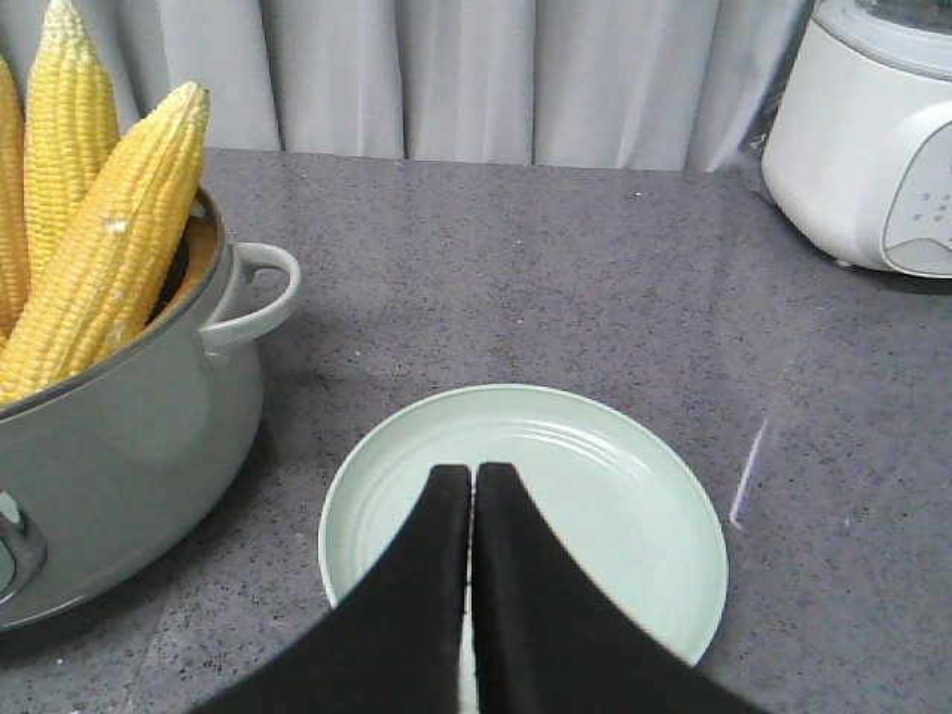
To get the corn onto the pot at <121, 454>, is the required image direction down or up?

down

Is the gripper positioned right of where the pot at <121, 454> is? True or false?

true

Which way — left or right — should the gripper slide to avoid the corn?

right

